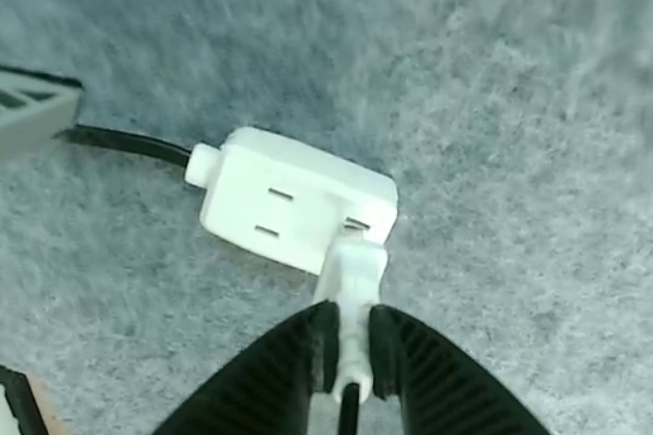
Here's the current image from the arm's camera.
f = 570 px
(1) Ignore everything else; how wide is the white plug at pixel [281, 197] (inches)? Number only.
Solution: 1.2
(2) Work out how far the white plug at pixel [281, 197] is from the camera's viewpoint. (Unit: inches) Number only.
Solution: 5.8
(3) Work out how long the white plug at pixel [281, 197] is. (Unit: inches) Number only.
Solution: 2.2
